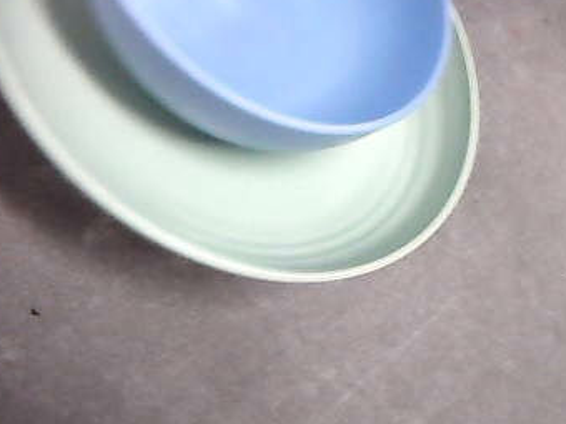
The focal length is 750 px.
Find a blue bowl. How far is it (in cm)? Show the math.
Pixel: (280, 35)
Endpoints: (107, 36), (448, 36)
Apparent span = 448 − 107 = 341 px
Actual span ≈ 14.9 cm
Distance = focal length × actual span ÷ apparent span = 750 × 14.9 ÷ 341 = 32.8 cm
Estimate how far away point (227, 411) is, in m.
0.315
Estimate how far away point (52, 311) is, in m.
0.301
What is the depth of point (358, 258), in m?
0.340
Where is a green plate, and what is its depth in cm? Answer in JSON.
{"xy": [335, 213], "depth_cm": 37.4}
